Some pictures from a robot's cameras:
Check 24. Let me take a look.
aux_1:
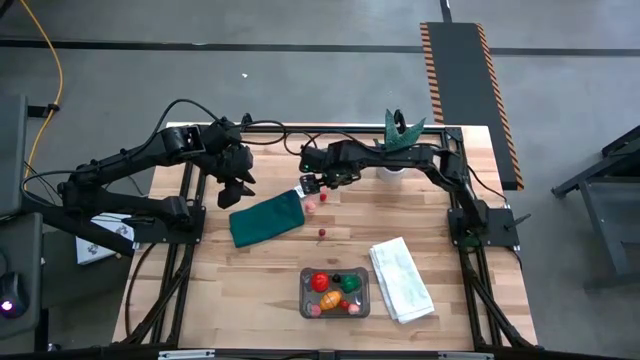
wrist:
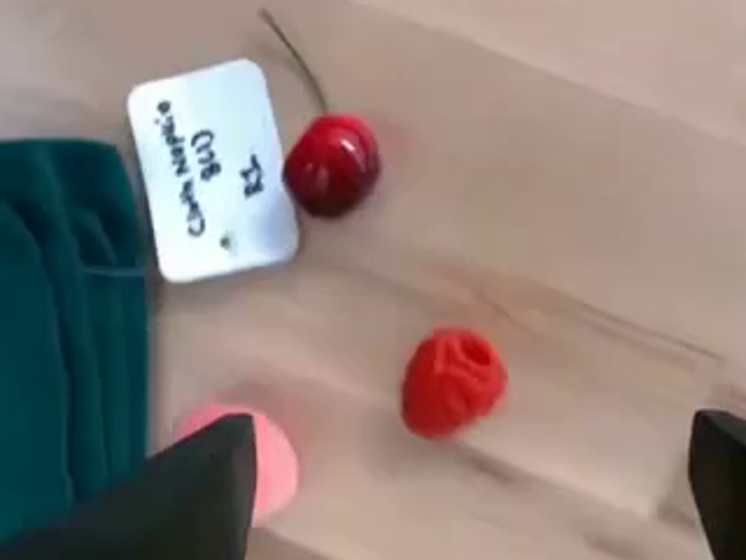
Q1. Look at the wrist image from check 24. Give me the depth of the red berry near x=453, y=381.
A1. ~169 millimetres

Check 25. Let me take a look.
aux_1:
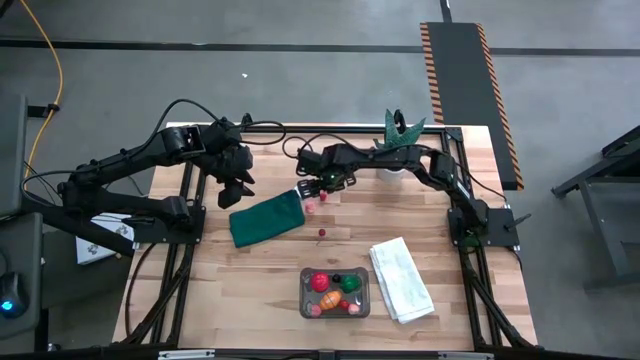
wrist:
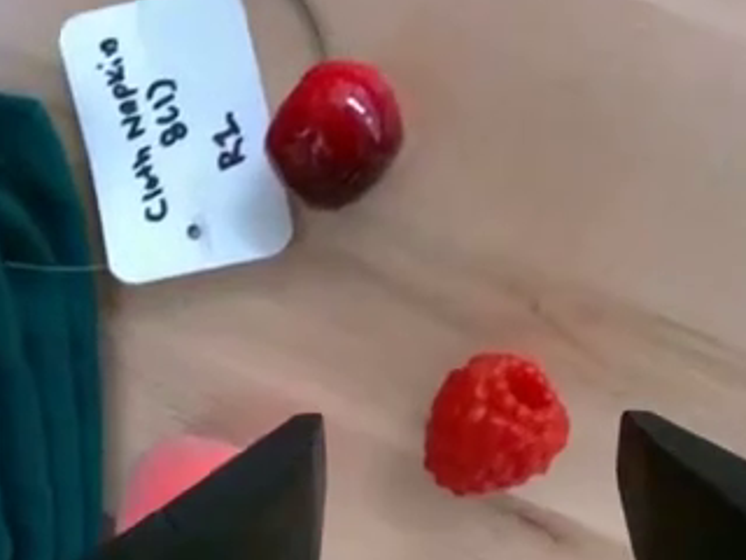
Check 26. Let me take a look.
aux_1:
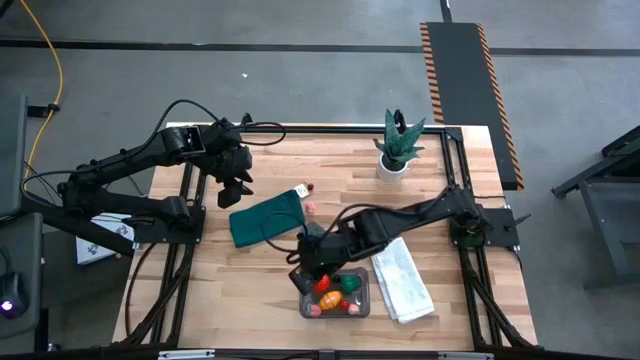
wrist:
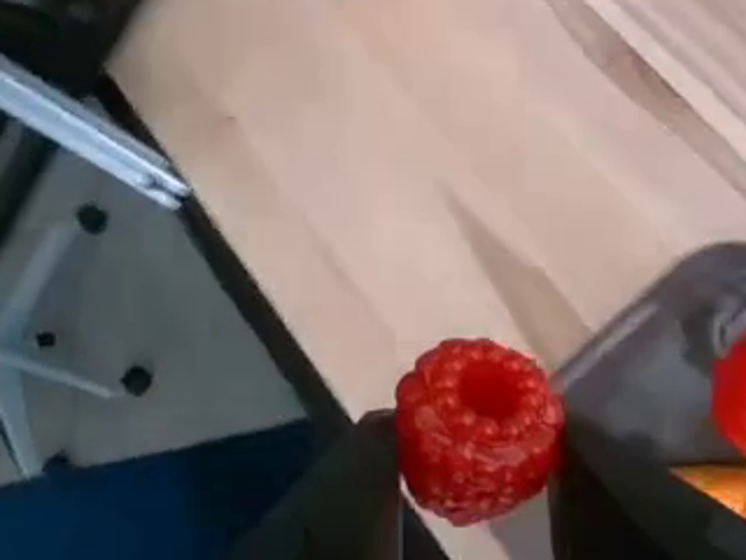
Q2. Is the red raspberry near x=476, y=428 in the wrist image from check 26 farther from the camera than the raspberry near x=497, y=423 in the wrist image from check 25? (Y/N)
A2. N

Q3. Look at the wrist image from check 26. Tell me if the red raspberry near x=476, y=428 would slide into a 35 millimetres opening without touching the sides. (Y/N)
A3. Y

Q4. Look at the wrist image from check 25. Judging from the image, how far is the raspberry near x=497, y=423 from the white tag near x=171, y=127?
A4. ~80 millimetres

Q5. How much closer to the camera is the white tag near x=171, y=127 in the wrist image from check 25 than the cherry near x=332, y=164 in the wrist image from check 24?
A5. 27 millimetres

